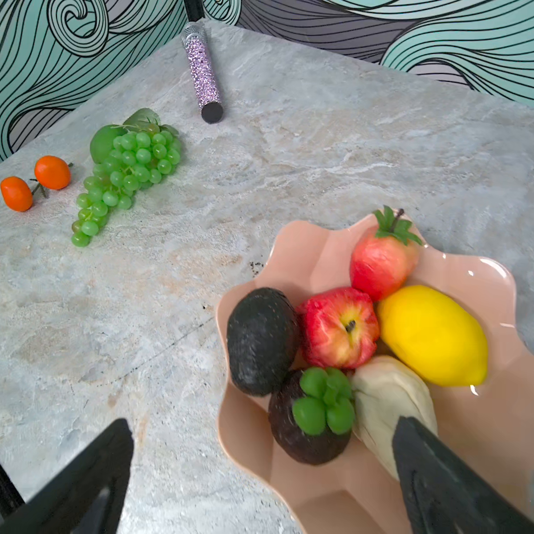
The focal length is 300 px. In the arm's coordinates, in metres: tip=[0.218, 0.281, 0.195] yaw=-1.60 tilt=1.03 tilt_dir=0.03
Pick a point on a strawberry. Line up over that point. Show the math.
Strawberry: pixel (383, 263)
Spot straight below the gripper: (279, 451)
Gap right in the image ≈ 0.090 m
Gap up in the image ≈ 0.118 m
Image right, in the arm's axes = (cos(yaw), sin(yaw)) = (cos(-1.60), sin(-1.60)) = (-0.029, -1.000)
Image up, in the arm's axes = (-sin(yaw), cos(yaw)) = (1.000, -0.029)
Move = gap right × image right + gap up × image up = 0.090 × (-0.029, -1.000) + 0.118 × (1.000, -0.029) = (0.115, -0.093) m
Target = tip + move = (0.218, 0.281) + (0.115, -0.093) = (0.333, 0.188) m
Distance to move = √(0.115² + (-0.093)²) = 0.148 m
Lined up before the move (within 0.02 m)? 0.148 ≥ 0.02, so no
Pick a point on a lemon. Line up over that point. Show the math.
Lemon: pixel (433, 335)
Spot straight below the gripper: (279, 451)
Gap right in the image ≈ 0.118 m
Gap up in the image ≈ 0.066 m
Image right, in the arm's axes = (cos(yaw), sin(yaw)) = (cos(-1.60), sin(-1.60)) = (-0.029, -1.000)
Image up, in the arm's axes = (-sin(yaw), cos(yaw)) = (1.000, -0.029)
Move = gap right × image right + gap up × image up = 0.118 × (-0.029, -1.000) + 0.066 × (1.000, -0.029) = (0.063, -0.120) m
Target = tip + move = (0.218, 0.281) + (0.063, -0.120) = (0.281, 0.161) m
Distance to move = √(0.063² + (-0.120)²) = 0.136 m
Lined up before the move (within 0.02 m)? 0.136 ≥ 0.02, so no
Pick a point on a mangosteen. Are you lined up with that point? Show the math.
Mangosteen: pixel (307, 426)
Spot straight below the gripper: (279, 451)
Gap right in the image ≈ 0.021 m
Gap up in the image ≈ 0.012 m
Image right, in the arm's axes = (cos(yaw), sin(yaw)) = (cos(-1.60), sin(-1.60)) = (-0.029, -1.000)
Image up, in the arm's axes = (-sin(yaw), cos(yaw)) = (1.000, -0.029)
Move = gap right × image right + gap up × image up = 0.021 × (-0.029, -1.000) + 0.012 × (1.000, -0.029) = (0.011, -0.021) m
Target = tip + move = (0.218, 0.281) + (0.011, -0.021) = (0.229, 0.260) m
Distance to move = √(0.011² + (-0.021)²) = 0.024 m
Lined up (within 0.02 m)? 0.024 ≥ 0.02, so no
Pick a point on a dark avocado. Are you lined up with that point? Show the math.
Dark avocado: pixel (259, 340)
Spot straight below the gripper: (279, 451)
Gap right in the image ≈ -0.009 m
Gap up in the image ≈ 0.061 m
Image right, in the arm's axes = (cos(yaw), sin(yaw)) = (cos(-1.60), sin(-1.60)) = (-0.029, -1.000)
Image up, in the arm's axes = (-sin(yaw), cos(yaw)) = (1.000, -0.029)
Move = gap right × image right + gap up × image up = -0.009 × (-0.029, -1.000) + 0.061 × (1.000, -0.029) = (0.061, 0.007) m
Target = tip + move = (0.218, 0.281) + (0.061, 0.007) = (0.279, 0.288) m
Distance to move = √(0.061² + 0.007²) = 0.061 m
Lined up (within 0.02 m)? 0.061 ≥ 0.02, so no
